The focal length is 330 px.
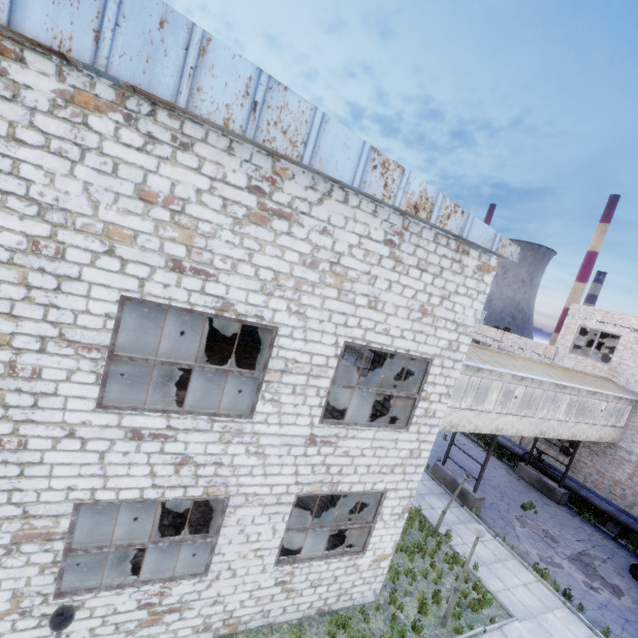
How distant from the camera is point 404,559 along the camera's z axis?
1240 centimetres

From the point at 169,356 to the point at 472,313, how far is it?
1033 cm

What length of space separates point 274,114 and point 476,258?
6048 millimetres

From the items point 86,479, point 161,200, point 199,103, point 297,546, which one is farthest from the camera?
point 297,546

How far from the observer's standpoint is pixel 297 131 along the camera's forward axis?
5.78m

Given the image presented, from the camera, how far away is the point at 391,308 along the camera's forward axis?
7.91m

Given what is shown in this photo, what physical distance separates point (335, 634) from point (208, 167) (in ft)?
38.4

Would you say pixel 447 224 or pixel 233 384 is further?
pixel 233 384

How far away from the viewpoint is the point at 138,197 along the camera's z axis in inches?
211

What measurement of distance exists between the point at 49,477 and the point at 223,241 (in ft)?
16.9

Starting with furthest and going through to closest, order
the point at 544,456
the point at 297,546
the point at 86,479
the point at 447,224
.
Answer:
the point at 544,456 > the point at 297,546 > the point at 447,224 > the point at 86,479

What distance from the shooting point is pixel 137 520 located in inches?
402

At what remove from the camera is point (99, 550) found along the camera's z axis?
656cm

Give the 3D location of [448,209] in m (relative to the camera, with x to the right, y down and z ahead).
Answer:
(2.96, -2.51, 7.49)

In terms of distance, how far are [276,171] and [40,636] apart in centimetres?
998

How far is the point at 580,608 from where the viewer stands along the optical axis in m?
12.4

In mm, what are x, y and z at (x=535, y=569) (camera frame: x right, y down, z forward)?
(8895, 10271, 13642)

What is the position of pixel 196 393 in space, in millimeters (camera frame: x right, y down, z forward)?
(-3673, 2242, 9975)

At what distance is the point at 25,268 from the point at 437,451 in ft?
77.5

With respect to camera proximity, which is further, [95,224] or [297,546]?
[297,546]

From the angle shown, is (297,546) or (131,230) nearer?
(131,230)

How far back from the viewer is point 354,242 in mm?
7086

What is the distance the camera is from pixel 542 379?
15247mm
